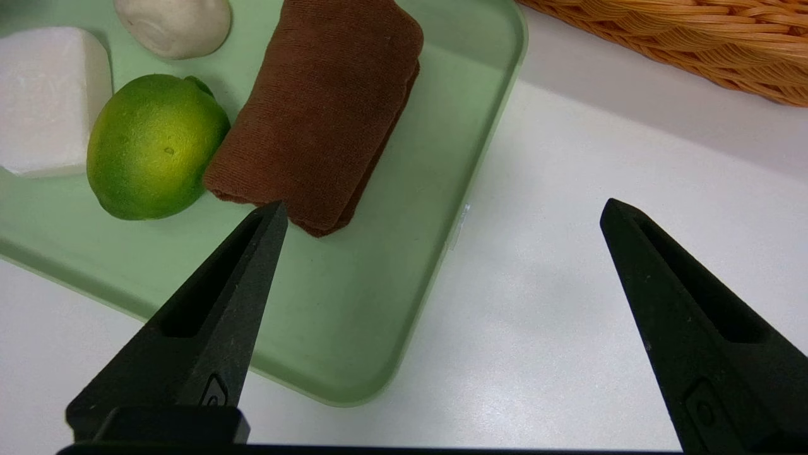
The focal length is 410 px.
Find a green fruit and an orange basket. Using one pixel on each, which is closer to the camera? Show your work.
Green fruit: pixel (161, 127), depth ≈ 20.3 cm
Orange basket: pixel (733, 40), depth ≈ 17.1 cm
Comparison: 17.1 < 20.3
Closer: orange basket
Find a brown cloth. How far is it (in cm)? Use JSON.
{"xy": [298, 153], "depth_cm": 20.3}
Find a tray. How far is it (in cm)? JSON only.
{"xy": [355, 275], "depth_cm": 25.3}
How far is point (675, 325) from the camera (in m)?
0.08
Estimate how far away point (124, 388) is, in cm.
6.1
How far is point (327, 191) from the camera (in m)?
0.21
